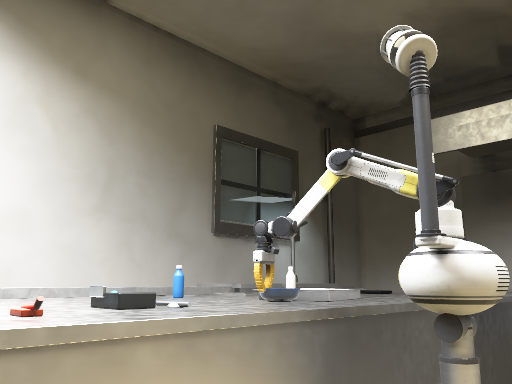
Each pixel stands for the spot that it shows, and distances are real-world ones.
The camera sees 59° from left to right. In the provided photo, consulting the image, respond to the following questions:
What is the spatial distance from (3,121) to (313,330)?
2467 mm

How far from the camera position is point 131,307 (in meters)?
1.341

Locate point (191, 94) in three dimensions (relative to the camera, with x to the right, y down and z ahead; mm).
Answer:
(-579, -875, 4028)

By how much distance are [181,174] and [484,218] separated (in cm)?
299.1

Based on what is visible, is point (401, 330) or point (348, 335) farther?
point (401, 330)

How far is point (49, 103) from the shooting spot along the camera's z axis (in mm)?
3092

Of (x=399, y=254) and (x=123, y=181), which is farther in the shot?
(x=399, y=254)

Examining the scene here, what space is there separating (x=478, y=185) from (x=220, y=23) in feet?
9.765

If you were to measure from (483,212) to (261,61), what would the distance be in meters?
2.667

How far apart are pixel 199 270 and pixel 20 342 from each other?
305.2 cm

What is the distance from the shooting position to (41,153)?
9.863 ft

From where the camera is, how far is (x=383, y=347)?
1.706m

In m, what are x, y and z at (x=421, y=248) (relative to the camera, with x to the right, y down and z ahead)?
(0.552, 0.188, 1.496)

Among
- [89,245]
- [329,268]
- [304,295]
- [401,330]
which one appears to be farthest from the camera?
[329,268]

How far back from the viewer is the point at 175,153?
149.96 inches

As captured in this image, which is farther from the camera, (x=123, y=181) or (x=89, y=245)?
(x=123, y=181)

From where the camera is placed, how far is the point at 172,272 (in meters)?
3.623

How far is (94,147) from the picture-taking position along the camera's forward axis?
3286mm

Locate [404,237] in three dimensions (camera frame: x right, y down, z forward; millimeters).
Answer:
(1752, 537, 5292)

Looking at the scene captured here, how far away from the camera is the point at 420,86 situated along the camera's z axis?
1464 mm

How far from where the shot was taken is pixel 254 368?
47.90 inches

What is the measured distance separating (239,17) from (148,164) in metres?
1.430

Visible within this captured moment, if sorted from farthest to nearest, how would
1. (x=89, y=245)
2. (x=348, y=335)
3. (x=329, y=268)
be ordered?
1. (x=329, y=268)
2. (x=89, y=245)
3. (x=348, y=335)
